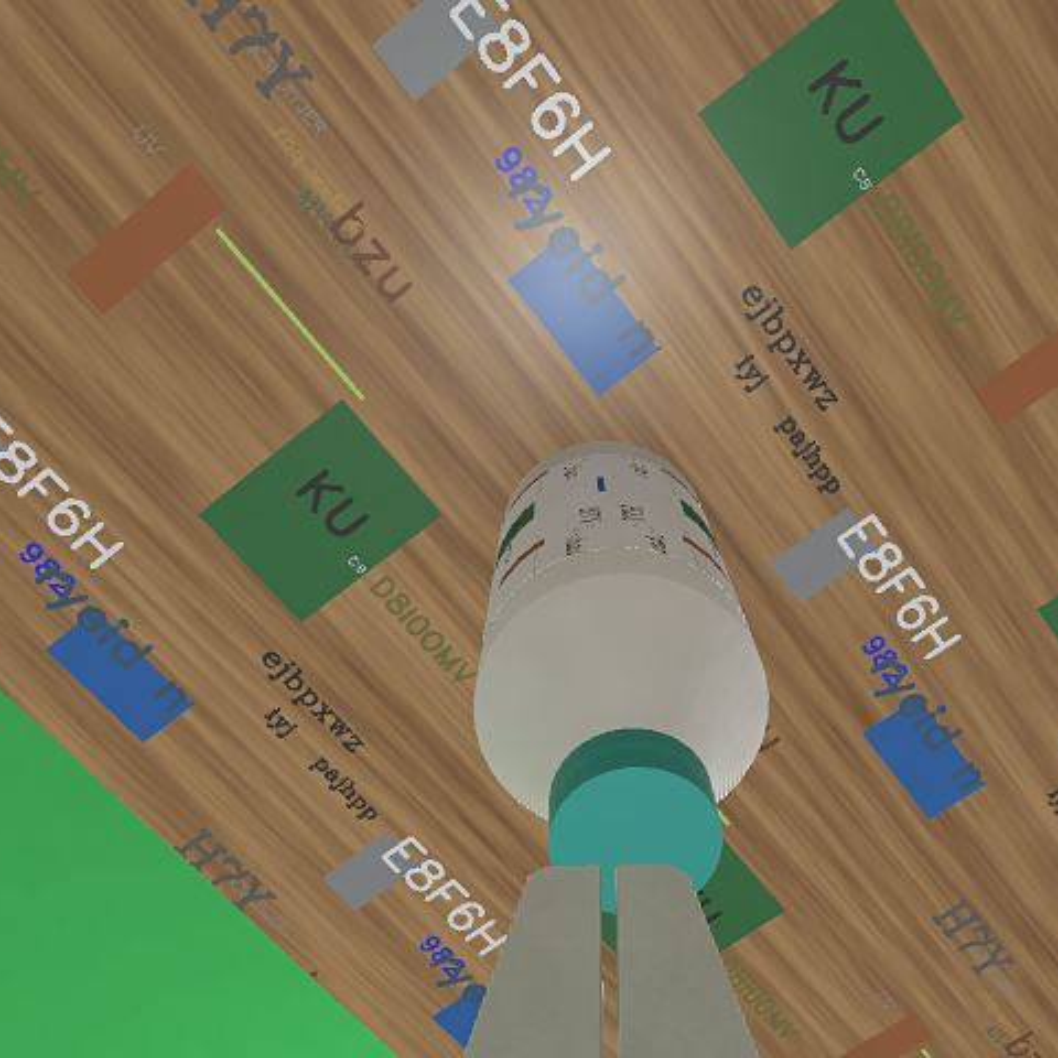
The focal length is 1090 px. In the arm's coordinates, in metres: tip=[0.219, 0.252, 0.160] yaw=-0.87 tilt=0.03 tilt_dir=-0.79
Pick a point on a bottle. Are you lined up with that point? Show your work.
Bottle: pixel (618, 664)
Where the gripper would land: (577, 392)
Error right in the picture ≈ 0.006 m
Error up in the picture ≈ -0.026 m
Picture right, in the arm's axes = (cos(yaw), sin(yaw)) = (cos(-0.87), sin(-0.87)) = (0.645, -0.764)
Picture up, in the arm's axes = (-sin(yaw), cos(yaw)) = (0.764, 0.645)
Move = error right * picture right + error up * picture up = 0.006 * (0.645, -0.764) + (-0.026) * (0.764, 0.645) = (-0.016, -0.021) m
Goal = tip + move = (0.219, 0.252) + (-0.016, -0.021) = (0.203, 0.231) m
Length of the move = sqrt((-0.016)^2 + (-0.021)^2) = 0.026 m
Lined up (within 0.02 m)? 0.026 >= 0.02, so no
